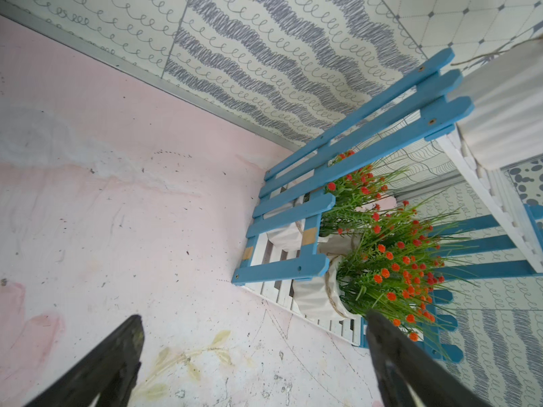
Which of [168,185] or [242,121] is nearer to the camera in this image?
[168,185]

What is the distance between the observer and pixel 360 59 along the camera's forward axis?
14.57 inches

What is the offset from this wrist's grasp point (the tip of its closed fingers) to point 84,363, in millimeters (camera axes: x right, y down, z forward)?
(-49, -4, -31)

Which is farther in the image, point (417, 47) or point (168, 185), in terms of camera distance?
point (417, 47)

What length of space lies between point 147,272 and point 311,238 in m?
0.199

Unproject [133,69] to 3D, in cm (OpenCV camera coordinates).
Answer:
(-22.2, -20.1, 34.5)

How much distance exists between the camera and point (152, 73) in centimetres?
36.6

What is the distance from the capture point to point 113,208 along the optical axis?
264mm

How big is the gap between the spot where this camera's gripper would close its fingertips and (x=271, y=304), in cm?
28.9

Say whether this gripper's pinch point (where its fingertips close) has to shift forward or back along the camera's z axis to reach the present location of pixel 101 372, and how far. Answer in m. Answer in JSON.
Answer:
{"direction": "back", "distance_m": 0.029}

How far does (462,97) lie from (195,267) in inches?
12.76

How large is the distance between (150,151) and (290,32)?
25.6cm

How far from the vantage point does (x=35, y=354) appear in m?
0.193

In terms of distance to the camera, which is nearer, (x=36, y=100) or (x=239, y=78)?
(x=36, y=100)

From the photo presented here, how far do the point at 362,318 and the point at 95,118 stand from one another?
1.800 feet

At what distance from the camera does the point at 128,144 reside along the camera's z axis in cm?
29.6

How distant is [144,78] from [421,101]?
0.384 meters

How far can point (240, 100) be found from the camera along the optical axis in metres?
0.431

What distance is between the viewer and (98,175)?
263 mm

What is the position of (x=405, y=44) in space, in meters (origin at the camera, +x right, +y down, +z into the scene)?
(0.201, -0.225, 0.356)

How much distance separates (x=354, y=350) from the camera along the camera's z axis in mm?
453

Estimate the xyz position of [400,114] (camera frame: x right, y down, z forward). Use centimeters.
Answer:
(12.9, -8.4, 24.0)

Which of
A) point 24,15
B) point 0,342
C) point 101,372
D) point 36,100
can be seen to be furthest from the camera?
point 24,15

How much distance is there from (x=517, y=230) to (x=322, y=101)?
32.3cm

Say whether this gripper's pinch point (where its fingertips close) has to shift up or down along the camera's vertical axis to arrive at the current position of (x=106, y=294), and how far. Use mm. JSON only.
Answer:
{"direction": "down", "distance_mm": 45}

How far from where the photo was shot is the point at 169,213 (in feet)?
1.000

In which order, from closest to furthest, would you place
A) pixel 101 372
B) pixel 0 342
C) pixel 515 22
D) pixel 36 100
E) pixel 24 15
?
pixel 101 372, pixel 0 342, pixel 36 100, pixel 24 15, pixel 515 22
